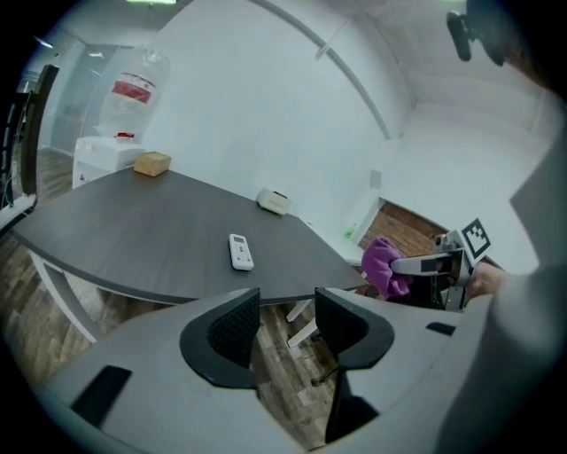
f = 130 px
is the spot at pixel (351, 202) behind the remote @ (241, 250) depth-wise
[1] No
[2] Yes
[2] Yes
Give the depth of the spot at pixel (189, 225) relative to the camera.
[1] 68 cm
[2] 33 cm
[3] 16 cm
[2] 33 cm
i need the depth for the spot at pixel (182, 229)
[1] 21 cm
[2] 30 cm
[2] 30 cm
How far into the scene is the spot at pixel (279, 287), counting from the camera?
[1] 18 cm
[2] 30 cm
[2] 30 cm
Which sits in front relative to the camera, the spot at pixel (278, 217) or the spot at pixel (182, 187)?
[1] the spot at pixel (182, 187)
[2] the spot at pixel (278, 217)
[1] the spot at pixel (182, 187)
How far is the spot at pixel (375, 138) from where the picture was taken?
[1] 247 cm
[2] 116 cm
[2] 116 cm
